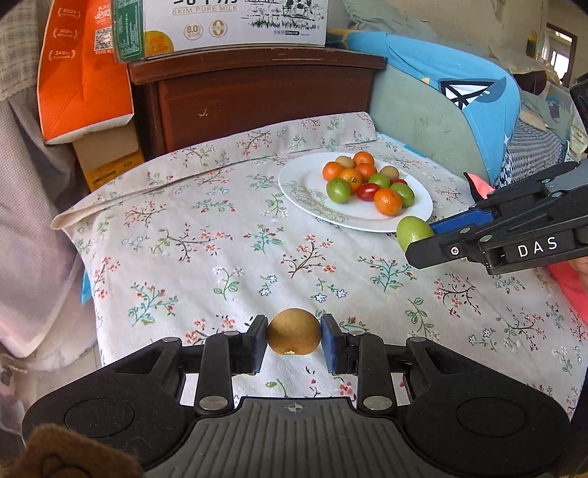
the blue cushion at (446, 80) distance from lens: 16.1 inches.
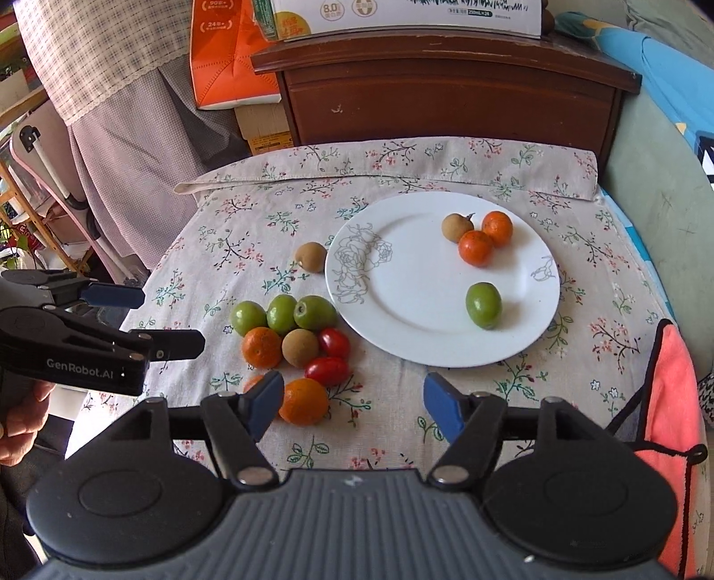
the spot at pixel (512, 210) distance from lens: 13.1 inches.
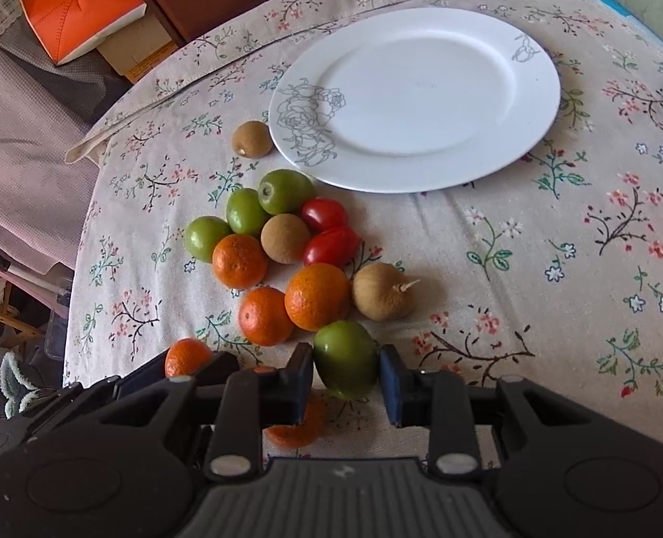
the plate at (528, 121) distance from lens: 7.6 inches.
